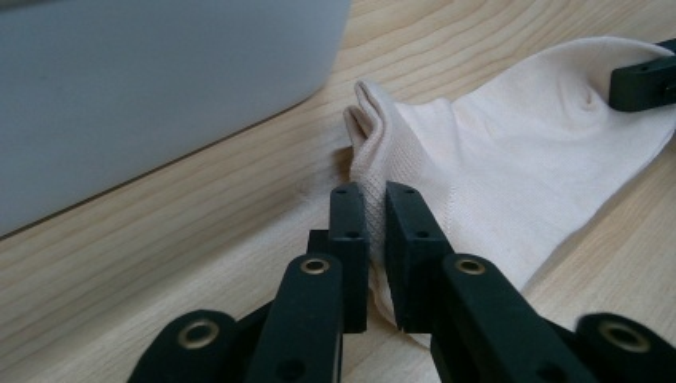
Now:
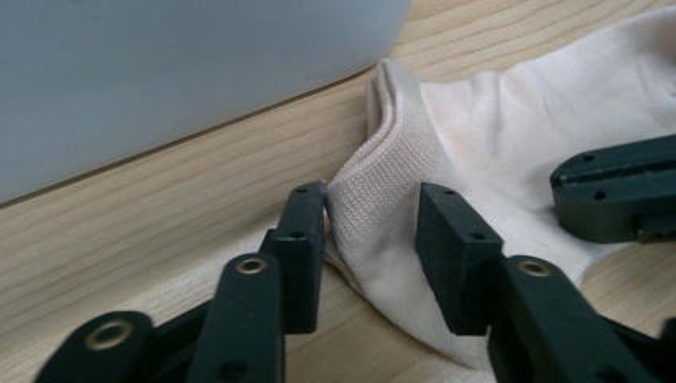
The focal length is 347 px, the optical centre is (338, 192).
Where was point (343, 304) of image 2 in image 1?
hidden
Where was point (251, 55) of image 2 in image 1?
[203, 100]
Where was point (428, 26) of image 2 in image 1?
[358, 54]
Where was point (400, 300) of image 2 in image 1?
hidden
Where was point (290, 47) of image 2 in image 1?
[238, 89]
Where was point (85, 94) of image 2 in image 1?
[47, 150]
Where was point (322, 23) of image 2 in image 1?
[266, 68]
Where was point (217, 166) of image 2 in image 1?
[176, 199]
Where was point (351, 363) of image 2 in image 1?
hidden
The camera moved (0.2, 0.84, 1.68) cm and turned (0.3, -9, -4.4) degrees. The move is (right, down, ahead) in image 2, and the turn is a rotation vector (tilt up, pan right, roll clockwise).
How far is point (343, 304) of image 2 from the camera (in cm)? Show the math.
Same point in image 1: hidden, so can't triangulate
Depth by eye ≈ 10.1 cm
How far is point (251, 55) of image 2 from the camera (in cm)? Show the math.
Same point in image 1: (203, 100)
Lens distortion: small
With the camera's turn undone = (203, 100) rotated by (-0.3, 9, 4.4) degrees = (270, 98)
Shift in y = 98 - 55 = 43 px
Pixels from centre = 98 - 192 = -94 px
Depth = (focal length · move down - pixels from centre · move ahead) / shift = (347 · 0.84 - (-94) · 1.68) / 43 = (291.48 - (-157.92)) / 43 = 449.4 / 43 = 10.5 cm
